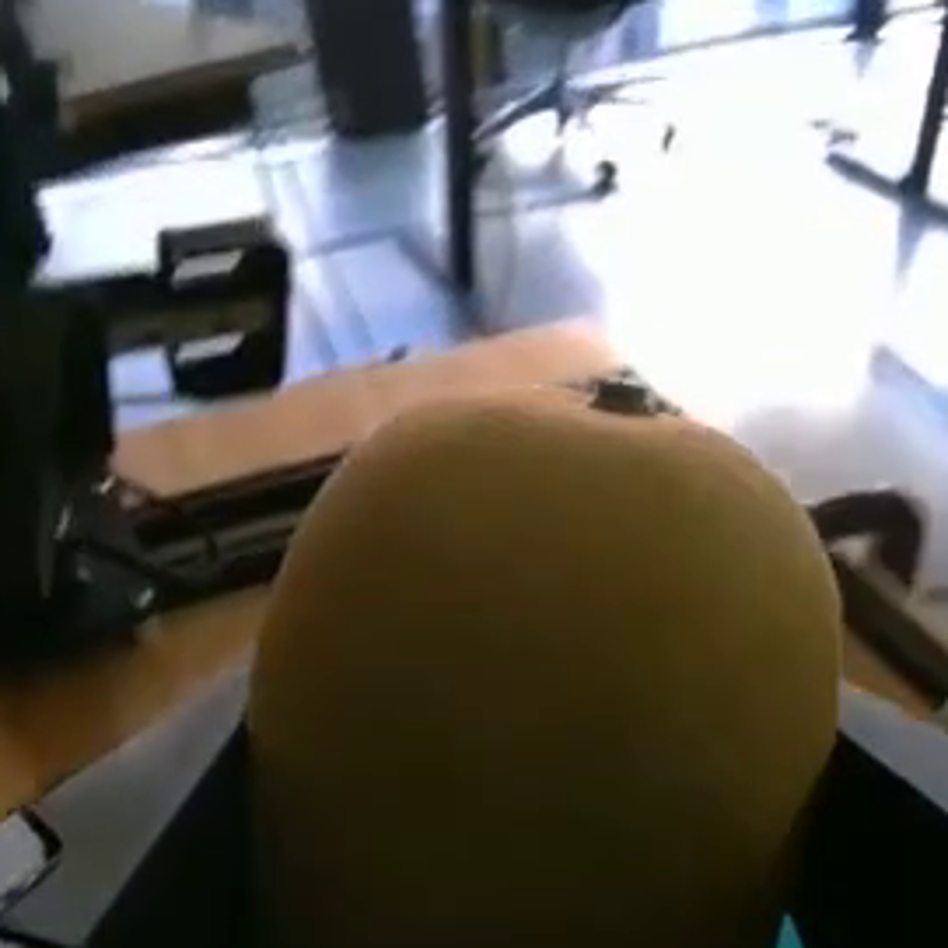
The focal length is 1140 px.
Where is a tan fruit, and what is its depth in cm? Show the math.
Location: (543, 739)
Edge pixels: (253, 764), (823, 764)
Span in pixels = 823 - 253 = 570 px
Real span ≈ 4.3 cm
Depth = focal length × real span / span in pixels = 1140 × 4.3 / 570 = 8.6 cm
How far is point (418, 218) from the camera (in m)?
3.08
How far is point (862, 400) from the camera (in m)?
2.29
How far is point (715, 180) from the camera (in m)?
3.23
